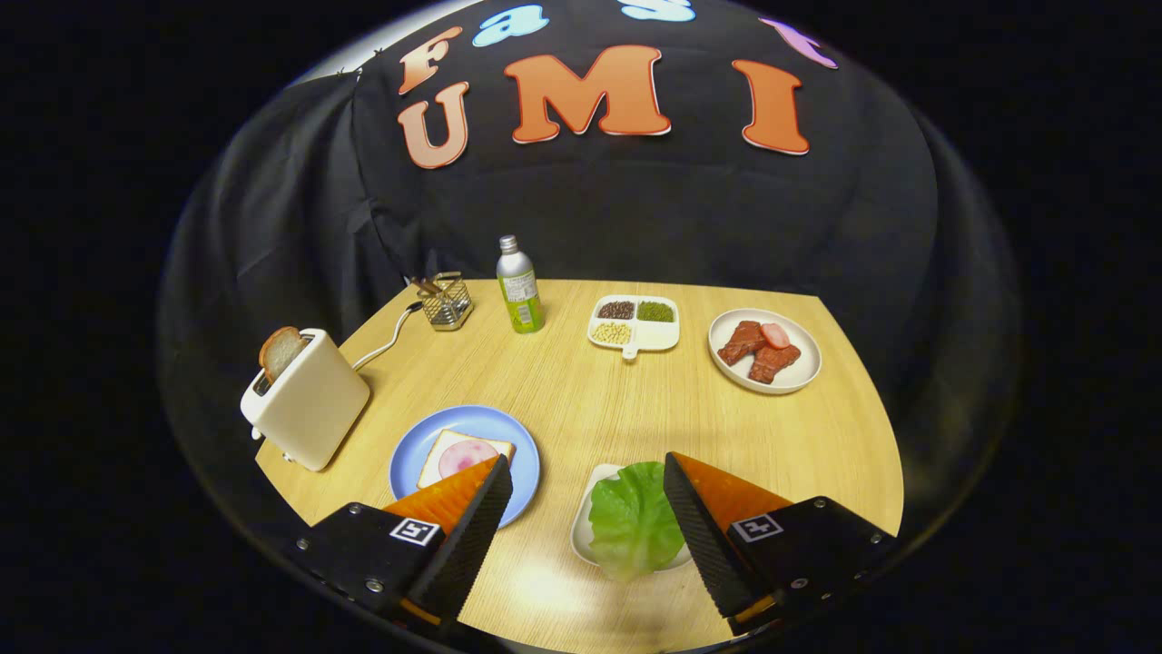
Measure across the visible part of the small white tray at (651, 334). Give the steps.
Actual size ≈ 16.6 cm
Edges: (587, 327), (678, 327)
Size in pixels = 678 - 587 = 91 px
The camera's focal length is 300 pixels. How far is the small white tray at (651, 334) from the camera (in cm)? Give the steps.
Depth = focal length * actual size / size in pixels = 300 * 16.6 / 91 = 54.7 cm
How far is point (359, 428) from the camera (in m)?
0.378
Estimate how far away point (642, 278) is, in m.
0.755
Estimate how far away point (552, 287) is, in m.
0.718
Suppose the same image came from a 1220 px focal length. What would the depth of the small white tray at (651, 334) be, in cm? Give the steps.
Depth = focal length * actual size / size in pixels = 1220 * 16.6 / 91 = 222.5 cm
